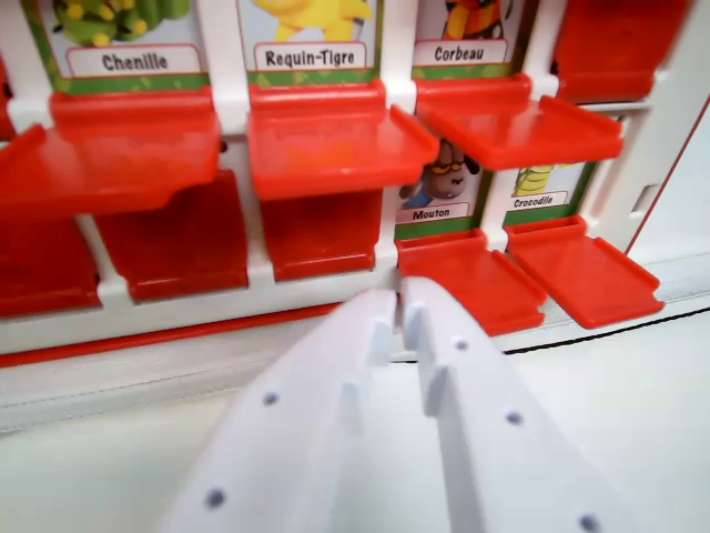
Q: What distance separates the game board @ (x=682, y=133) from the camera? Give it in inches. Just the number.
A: 3.9
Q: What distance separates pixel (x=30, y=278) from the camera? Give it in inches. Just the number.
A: 3.1
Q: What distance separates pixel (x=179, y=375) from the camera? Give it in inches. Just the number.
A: 4.2
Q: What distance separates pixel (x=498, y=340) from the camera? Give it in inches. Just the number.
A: 5.2
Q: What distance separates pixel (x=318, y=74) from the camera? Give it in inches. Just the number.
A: 3.0
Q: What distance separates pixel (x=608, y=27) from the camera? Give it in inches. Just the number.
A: 3.1
